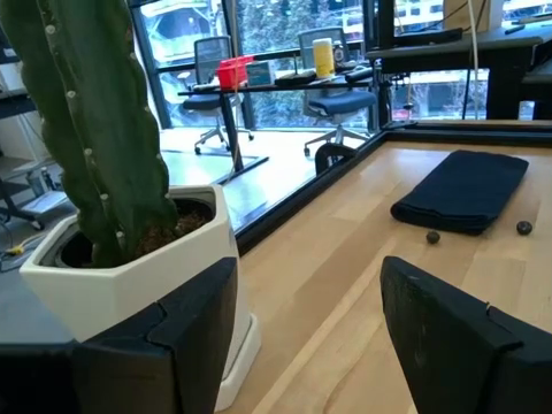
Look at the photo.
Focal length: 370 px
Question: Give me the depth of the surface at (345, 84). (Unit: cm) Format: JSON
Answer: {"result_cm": 179.6}

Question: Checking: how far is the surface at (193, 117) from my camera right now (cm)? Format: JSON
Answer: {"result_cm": 415.0}

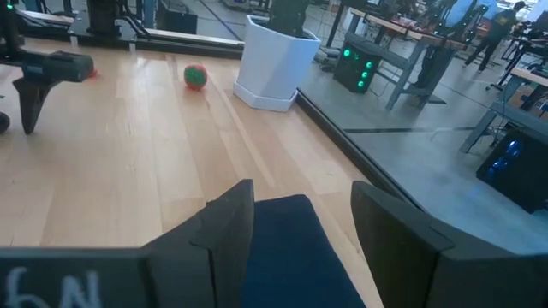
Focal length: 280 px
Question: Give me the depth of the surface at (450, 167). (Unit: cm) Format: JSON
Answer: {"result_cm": 229.0}

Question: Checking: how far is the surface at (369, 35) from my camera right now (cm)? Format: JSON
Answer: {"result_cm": 349.9}

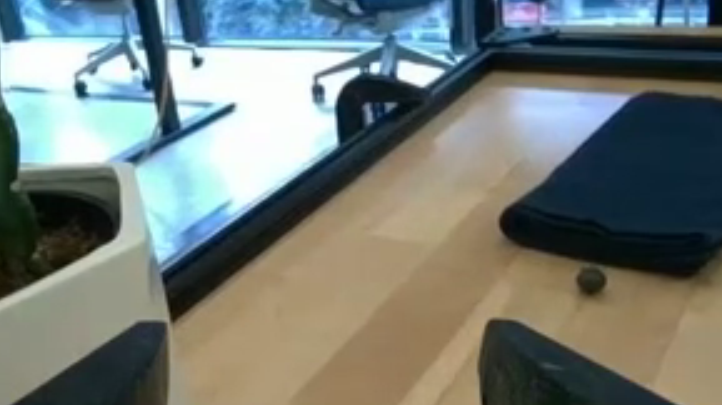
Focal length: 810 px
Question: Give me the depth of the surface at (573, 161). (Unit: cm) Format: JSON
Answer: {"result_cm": 55.4}

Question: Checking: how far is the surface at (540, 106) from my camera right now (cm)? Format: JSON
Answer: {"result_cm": 71.4}

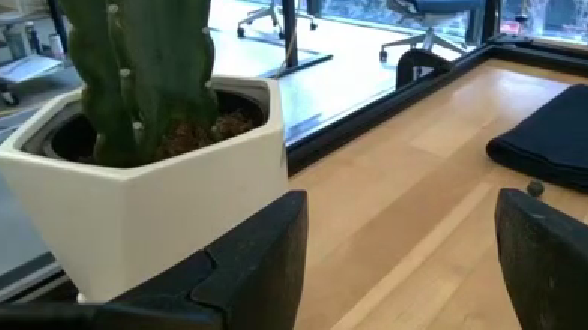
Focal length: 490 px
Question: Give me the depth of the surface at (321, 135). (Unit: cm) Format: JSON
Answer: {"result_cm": 50.5}

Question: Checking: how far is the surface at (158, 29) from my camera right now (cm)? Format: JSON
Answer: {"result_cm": 23.0}

